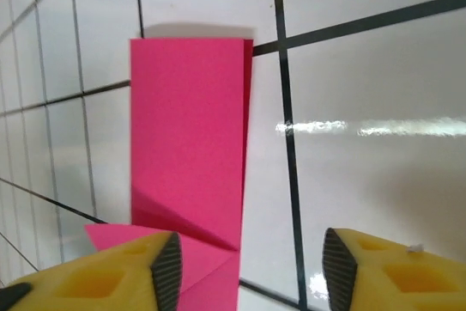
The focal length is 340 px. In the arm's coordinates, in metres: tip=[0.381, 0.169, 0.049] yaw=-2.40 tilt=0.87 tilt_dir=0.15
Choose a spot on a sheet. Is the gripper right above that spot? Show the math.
Sheet: pixel (190, 145)
Where the gripper would land: (323, 218)
Offset right in the image ≈ -0.075 m
Offset up in the image ≈ 0.022 m
Image right, in the arm's axes = (cos(yaw), sin(yaw)) = (cos(-2.40), sin(-2.40)) = (-0.737, -0.675)
Image up, in the arm's axes = (-sin(yaw), cos(yaw)) = (0.675, -0.737)
Move = offset right × image right + offset up × image up = -0.075 × (-0.737, -0.675) + 0.022 × (0.675, -0.737) = (0.070, 0.034) m
New position = tip + move = (0.381, 0.169) + (0.070, 0.034) = (0.451, 0.203) m
Length of the move = √(0.070² + 0.034²) = 0.078 m
Lined up (within 0.02 m)? 0.078 ≥ 0.02, so no
